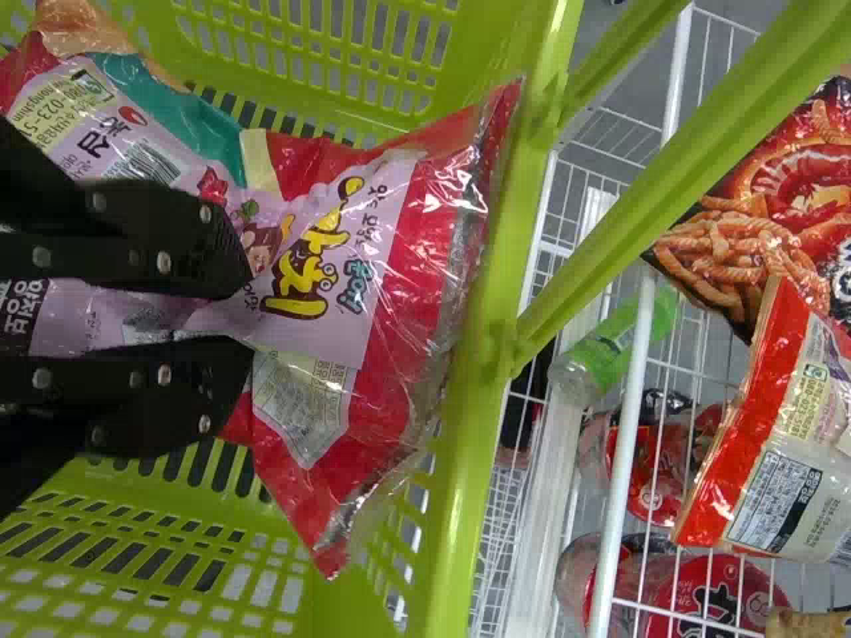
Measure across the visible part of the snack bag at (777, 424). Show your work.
Physical span ≈ 16.7 cm
Endpoints: (761, 554), (796, 288)
Span in the image = √((796 − 761)² + (554 − 288)²) = 268 px
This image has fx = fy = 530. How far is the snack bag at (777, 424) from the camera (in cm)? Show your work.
Distance = focal length × physical span / span in the image = 530 × 16.7 / 268 = 33.0 cm
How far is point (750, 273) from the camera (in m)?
0.355
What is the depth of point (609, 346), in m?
0.616
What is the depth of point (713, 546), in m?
0.319
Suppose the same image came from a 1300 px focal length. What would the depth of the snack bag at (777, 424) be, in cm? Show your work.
Distance = focal length × physical span / span in the image = 1300 × 16.7 / 268 = 81.0 cm
